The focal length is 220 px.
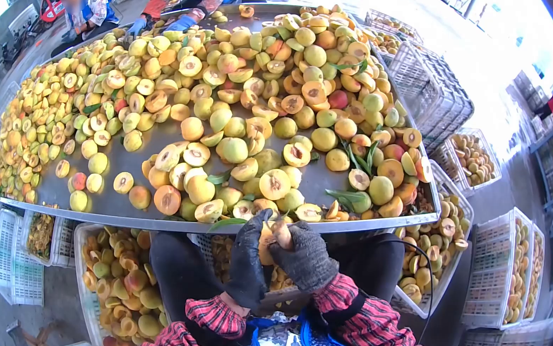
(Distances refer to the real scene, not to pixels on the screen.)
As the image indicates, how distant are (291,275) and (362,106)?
497 millimetres

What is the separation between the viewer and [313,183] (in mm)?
523

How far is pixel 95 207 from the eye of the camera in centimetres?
43.9

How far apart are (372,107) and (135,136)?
0.669m

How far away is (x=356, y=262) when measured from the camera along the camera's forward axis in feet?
1.540

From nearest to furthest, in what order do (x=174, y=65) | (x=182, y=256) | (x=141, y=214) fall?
(x=182, y=256), (x=141, y=214), (x=174, y=65)

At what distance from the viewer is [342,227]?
0.424 meters

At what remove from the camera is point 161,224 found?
40.1 cm

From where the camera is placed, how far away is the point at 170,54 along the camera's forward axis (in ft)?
1.751

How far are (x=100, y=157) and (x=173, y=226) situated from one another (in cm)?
34.2

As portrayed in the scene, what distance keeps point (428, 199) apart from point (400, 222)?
0.163m

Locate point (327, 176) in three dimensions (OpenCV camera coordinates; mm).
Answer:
(127, 9, 529)

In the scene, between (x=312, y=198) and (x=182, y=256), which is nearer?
(x=182, y=256)

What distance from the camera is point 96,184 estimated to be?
0.447 metres

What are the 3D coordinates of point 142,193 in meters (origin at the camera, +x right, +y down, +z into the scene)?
(-0.317, 0.046, 0.444)

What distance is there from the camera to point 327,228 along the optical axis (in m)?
0.412

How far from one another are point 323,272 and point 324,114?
1.314 feet

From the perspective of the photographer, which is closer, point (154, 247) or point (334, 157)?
point (154, 247)

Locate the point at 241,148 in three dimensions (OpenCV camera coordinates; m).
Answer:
(-0.078, -0.054, 0.480)

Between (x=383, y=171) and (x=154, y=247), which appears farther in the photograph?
(x=383, y=171)

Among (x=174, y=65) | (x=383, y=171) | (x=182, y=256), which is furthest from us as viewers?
(x=174, y=65)

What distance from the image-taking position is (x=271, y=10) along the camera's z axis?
1.066 meters

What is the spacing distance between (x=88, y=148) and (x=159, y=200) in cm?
33.4
